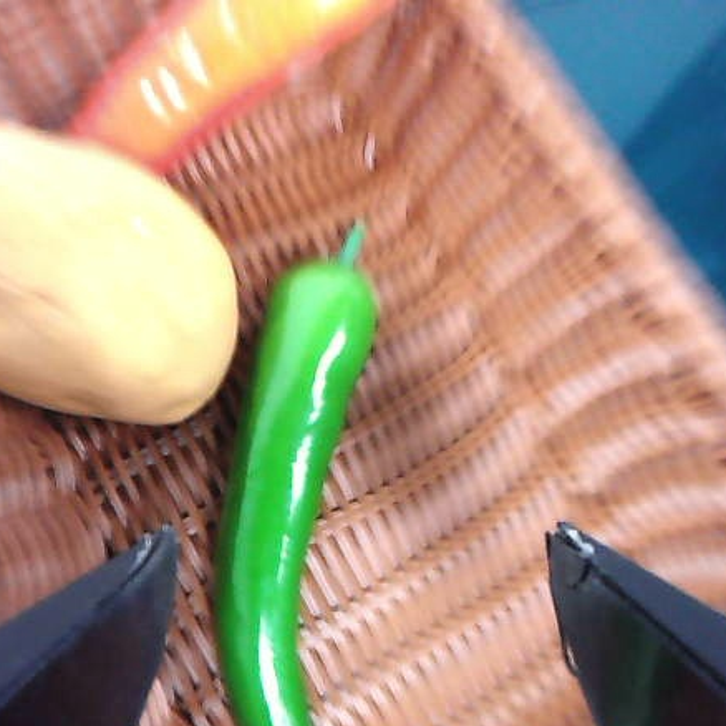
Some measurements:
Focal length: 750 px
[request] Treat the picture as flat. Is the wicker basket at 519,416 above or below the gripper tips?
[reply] Above.
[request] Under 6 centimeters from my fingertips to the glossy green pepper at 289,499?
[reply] No.
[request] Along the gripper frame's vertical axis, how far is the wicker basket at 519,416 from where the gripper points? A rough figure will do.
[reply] Down by 2 centimeters.
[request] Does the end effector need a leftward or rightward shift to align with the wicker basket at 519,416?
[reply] Right.
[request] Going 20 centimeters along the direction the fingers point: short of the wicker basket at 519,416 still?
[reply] No.
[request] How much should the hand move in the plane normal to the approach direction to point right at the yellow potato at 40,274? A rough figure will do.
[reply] Left by 8 centimeters, then up by 4 centimeters.
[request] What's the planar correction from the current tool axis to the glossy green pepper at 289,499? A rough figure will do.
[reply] Left by 2 centimeters, then down by 3 centimeters.
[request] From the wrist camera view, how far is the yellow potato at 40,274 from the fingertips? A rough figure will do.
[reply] 11 centimeters.
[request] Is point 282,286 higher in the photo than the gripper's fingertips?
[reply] Yes.
